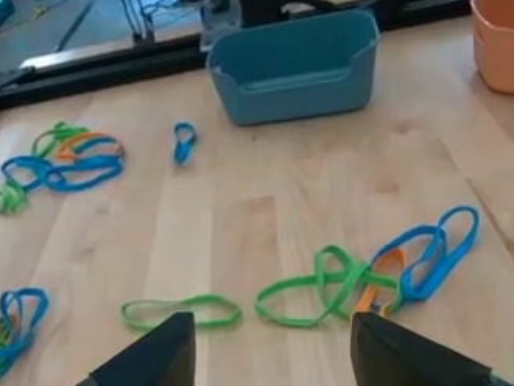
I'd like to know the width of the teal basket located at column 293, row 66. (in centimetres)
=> 14.3 cm.
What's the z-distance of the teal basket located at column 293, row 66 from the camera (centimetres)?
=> 52.1 cm.
